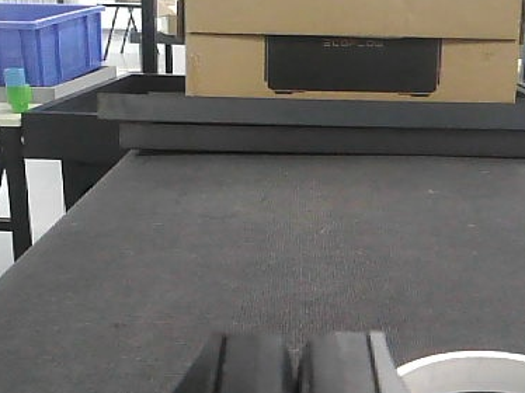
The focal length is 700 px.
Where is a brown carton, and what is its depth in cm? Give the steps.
Location: (296, 16)
Endpoints: (183, 16), (520, 22)
Span in the image = sqrt((520 - 183)**2 + (22 - 16)**2) = 337 px
Real span ~ 46.4 cm
Distance from the camera = focal length * real span / span in the image = 700 * 46.4 / 337 = 96.4 cm
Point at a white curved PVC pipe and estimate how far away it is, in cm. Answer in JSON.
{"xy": [444, 374], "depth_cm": 41.2}
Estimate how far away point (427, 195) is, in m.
0.794
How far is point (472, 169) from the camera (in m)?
0.906
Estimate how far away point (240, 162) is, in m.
0.929
